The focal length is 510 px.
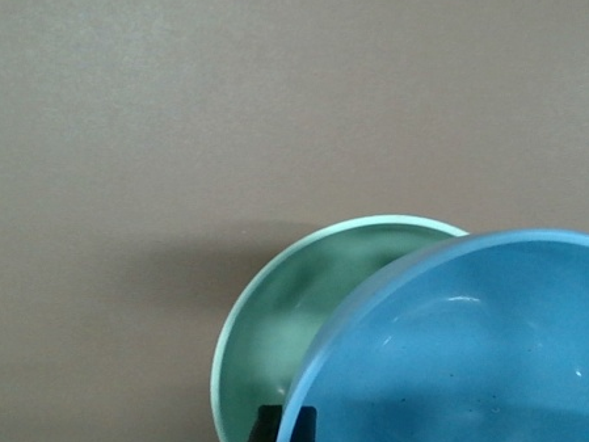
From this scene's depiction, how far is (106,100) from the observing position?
8.81 inches

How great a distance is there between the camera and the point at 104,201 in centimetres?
22.8

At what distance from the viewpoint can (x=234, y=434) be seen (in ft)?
0.619

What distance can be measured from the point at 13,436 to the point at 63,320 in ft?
0.202

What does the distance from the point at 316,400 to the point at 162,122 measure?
136mm

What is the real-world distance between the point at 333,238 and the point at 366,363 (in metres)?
0.056

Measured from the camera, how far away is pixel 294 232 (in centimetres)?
23.6

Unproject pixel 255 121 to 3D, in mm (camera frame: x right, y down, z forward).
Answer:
(-17, -44, 229)

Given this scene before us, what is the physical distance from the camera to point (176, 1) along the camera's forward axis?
22.1cm

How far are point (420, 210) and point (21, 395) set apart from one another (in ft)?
0.671

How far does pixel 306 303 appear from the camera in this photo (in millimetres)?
216

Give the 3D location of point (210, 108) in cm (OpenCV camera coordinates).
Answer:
(-3.7, -4.9, 22.7)

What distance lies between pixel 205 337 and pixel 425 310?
0.115m

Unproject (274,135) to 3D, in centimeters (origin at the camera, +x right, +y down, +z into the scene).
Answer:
(-0.9, -3.8, 23.0)

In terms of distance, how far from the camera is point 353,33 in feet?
0.747

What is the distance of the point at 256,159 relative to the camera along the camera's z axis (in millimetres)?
231

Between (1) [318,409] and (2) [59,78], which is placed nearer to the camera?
(1) [318,409]

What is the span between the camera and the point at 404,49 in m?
0.230

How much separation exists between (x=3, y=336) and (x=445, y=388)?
0.636ft

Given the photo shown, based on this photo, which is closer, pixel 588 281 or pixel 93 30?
pixel 588 281
